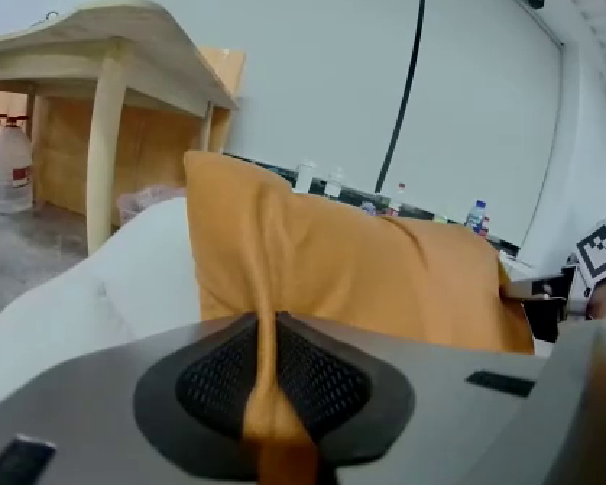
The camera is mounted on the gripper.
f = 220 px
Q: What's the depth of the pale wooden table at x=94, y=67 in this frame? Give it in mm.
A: 183 mm.
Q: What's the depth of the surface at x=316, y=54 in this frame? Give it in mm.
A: 934 mm.
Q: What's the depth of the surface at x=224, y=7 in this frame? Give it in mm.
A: 741 mm.
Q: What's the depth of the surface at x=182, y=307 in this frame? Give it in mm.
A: 220 mm.
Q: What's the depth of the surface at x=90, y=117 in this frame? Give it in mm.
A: 661 mm.
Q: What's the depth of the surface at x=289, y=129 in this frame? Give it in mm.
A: 1091 mm.
